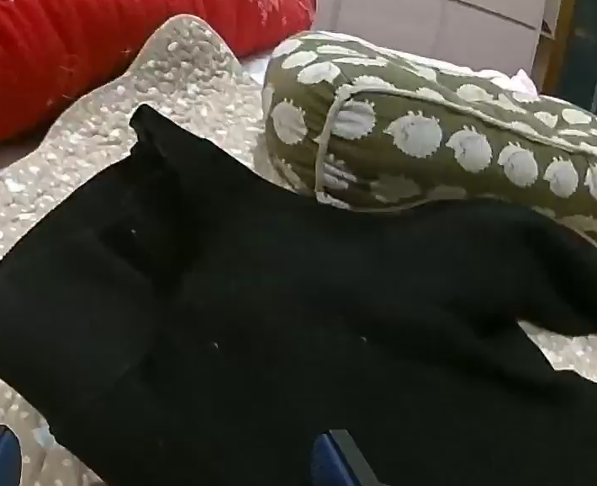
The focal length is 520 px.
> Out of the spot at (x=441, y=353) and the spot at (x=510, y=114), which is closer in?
the spot at (x=441, y=353)
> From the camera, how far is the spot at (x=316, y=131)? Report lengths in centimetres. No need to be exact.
37 centimeters
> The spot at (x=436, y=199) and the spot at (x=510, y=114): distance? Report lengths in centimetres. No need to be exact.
11 centimeters
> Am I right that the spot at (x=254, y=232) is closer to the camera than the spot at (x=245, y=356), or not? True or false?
false
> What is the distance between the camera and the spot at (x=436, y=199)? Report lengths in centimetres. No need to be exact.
40 centimeters
